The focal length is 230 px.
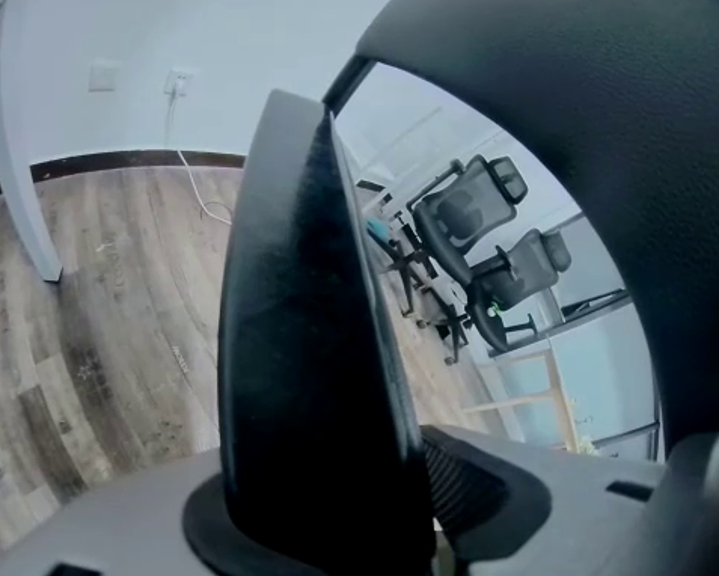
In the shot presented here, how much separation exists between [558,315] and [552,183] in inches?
49.85

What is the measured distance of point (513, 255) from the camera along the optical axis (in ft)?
5.062

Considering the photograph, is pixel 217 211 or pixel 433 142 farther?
pixel 433 142

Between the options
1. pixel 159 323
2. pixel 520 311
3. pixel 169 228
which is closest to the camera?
pixel 159 323

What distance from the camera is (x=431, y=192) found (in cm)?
149.8

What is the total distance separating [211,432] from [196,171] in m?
0.984

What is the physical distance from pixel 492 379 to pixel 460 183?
205.9 cm

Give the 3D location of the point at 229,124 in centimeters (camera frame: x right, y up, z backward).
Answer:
(-60.4, 78.6, -89.2)

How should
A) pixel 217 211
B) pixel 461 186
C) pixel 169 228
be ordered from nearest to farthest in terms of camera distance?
pixel 169 228, pixel 217 211, pixel 461 186

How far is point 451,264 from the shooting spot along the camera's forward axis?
119.7 cm

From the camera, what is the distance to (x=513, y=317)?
6.780 feet

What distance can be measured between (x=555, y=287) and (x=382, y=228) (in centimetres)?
173.9

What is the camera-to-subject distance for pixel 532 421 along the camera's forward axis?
182.1 centimetres

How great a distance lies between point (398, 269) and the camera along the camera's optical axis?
1.646 meters

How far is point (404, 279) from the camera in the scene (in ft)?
5.569

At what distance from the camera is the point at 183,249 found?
2.216 feet

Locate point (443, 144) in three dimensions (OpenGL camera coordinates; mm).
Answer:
(685, 1218, -1700)

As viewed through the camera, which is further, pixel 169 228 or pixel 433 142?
pixel 433 142

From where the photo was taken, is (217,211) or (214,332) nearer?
(214,332)

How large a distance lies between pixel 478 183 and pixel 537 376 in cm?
199.2

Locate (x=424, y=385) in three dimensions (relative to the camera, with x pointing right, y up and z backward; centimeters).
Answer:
(46.8, -69.4, -149.2)

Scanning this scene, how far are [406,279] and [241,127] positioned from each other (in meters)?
1.392

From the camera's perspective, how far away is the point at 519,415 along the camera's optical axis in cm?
190.4
